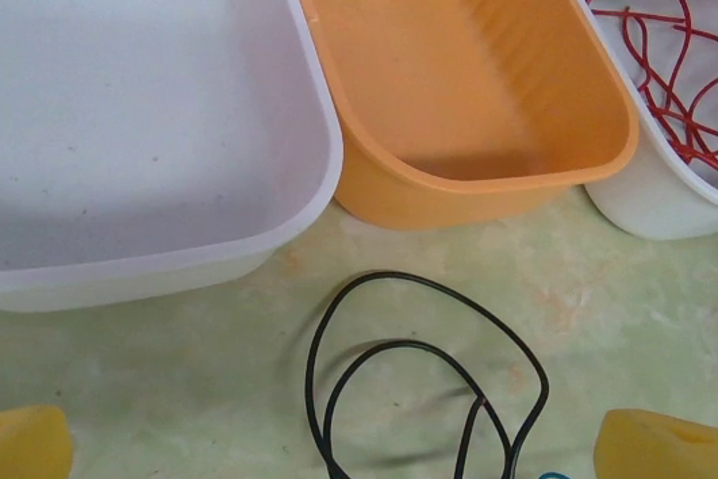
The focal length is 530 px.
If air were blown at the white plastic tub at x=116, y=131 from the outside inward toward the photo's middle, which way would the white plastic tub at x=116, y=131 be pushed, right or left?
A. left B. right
B
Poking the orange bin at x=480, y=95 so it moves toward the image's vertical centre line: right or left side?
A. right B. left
A
